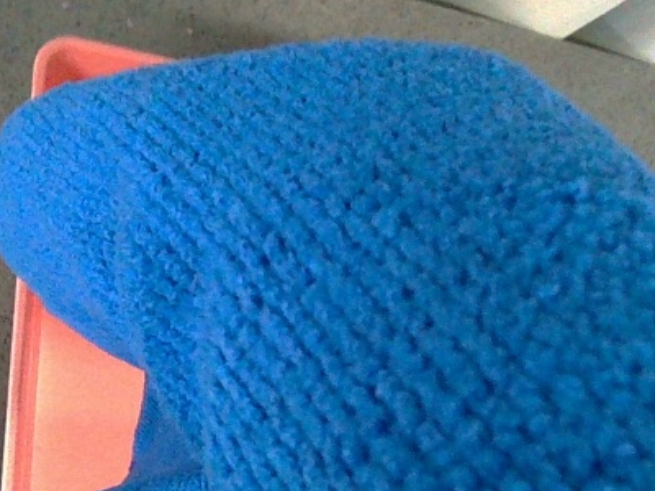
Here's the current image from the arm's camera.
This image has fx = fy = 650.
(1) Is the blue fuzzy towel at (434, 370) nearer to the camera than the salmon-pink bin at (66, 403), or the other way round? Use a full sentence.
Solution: Between the salmon-pink bin at (66, 403) and the blue fuzzy towel at (434, 370), the one closer to the camera is the blue fuzzy towel.
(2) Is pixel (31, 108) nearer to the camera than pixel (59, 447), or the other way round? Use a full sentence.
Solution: Between pixel (59, 447) and pixel (31, 108), the one closer to the camera is pixel (31, 108).
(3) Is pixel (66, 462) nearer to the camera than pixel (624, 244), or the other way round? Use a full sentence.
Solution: Between pixel (624, 244) and pixel (66, 462), the one closer to the camera is pixel (624, 244).
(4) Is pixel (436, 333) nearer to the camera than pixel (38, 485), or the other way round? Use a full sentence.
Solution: Between pixel (38, 485) and pixel (436, 333), the one closer to the camera is pixel (436, 333).
